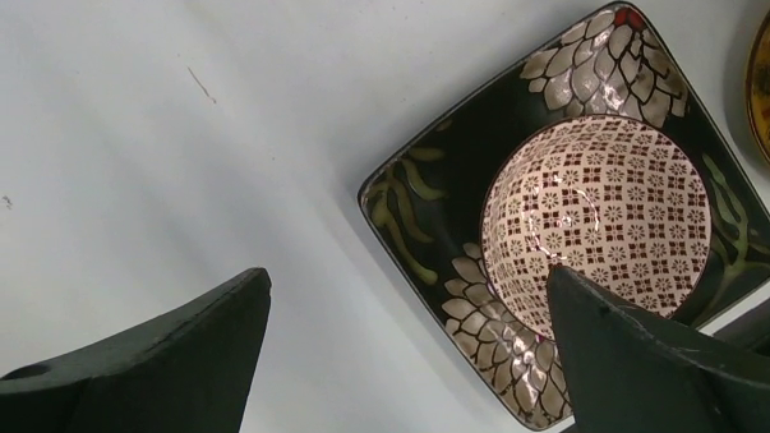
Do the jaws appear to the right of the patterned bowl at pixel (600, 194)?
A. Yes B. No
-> B. No
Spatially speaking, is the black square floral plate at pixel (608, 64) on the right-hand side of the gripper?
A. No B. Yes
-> B. Yes
